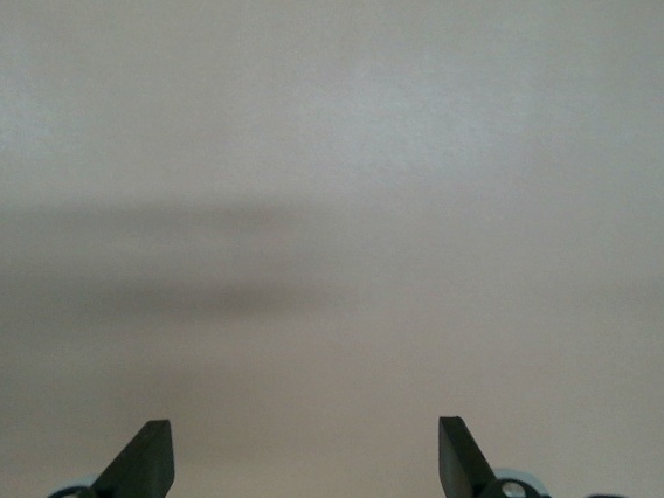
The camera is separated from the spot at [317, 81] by 48.0 cm.
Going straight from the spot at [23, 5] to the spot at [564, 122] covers 57.6 cm.
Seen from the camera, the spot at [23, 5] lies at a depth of 46.2 cm.
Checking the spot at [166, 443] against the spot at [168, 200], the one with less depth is the spot at [166, 443].
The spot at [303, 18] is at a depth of 46.8 cm.
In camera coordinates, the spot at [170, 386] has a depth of 55.2 cm.
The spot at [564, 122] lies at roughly 49.2 cm from the camera.
